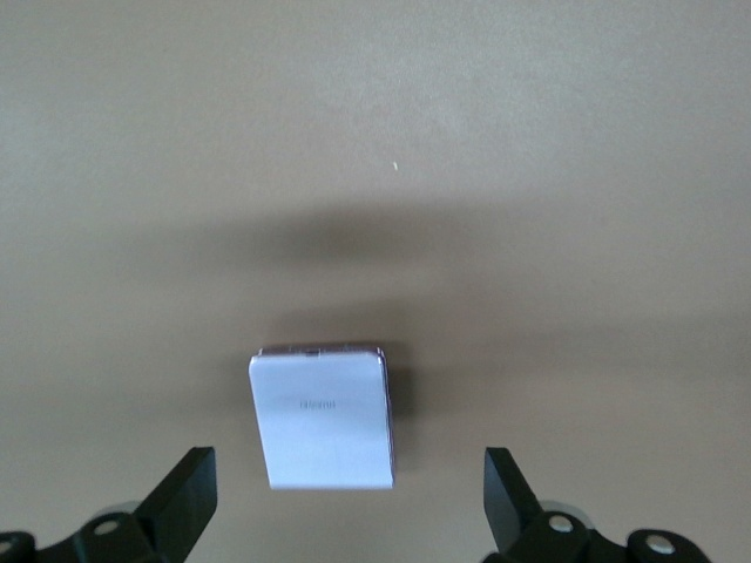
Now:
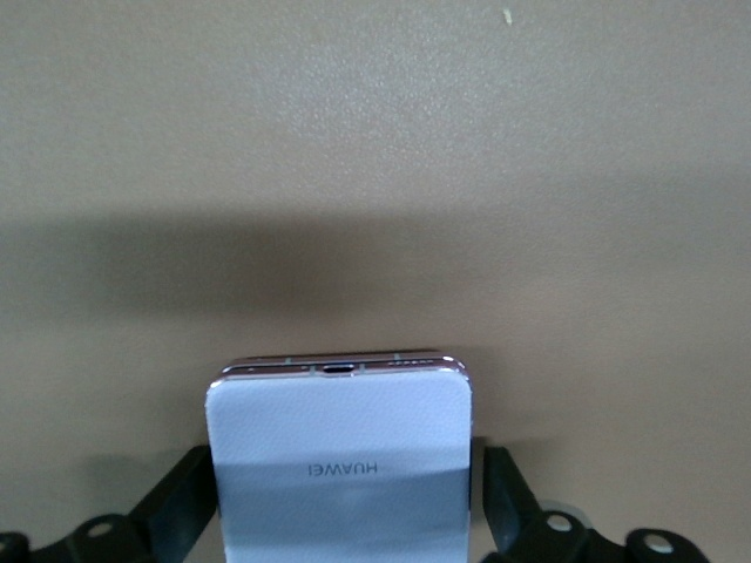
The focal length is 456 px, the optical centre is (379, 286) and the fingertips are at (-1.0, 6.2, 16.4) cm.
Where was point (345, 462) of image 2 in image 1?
[318, 401]
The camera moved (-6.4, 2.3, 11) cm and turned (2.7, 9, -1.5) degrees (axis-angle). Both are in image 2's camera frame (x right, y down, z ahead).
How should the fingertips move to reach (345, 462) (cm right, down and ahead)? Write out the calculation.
In image 1: (318, 401)
Lens distortion: small
Corrected for the turn = (318, 401) rotated by (-2.7, -9, 1.5) degrees = (238, 426)
Shift in x = 238 − 345 = -107 px
Pixels from centre = 238 − 379 = -141 px
Depth = (focal length × move right − pixels from centre × move ahead) / shift = (456 × (-6.4) − (-141) × 11) / (-107) = (-2918.4 − (-1551)) / (-107) = -1367.4 / (-107) = 12.8 cm
Right of the camera = (x − centre x) × depth / focal length = (345 − 379) × 12.8 / 456 = -1.0 cm
Down from the camera = (y − centre y) × depth / focal length = (462 − 286) × 12.8 / 456 = 4.9 cm
From the fingertips = (right, down, depth) − fingertips = (-1.0, 4.9, 12.8) − (-1.0, 6.2, 16.4) = (0.0, -1.3, -3.6) cm
If I closed now, would that point be between the fingertips? maybe
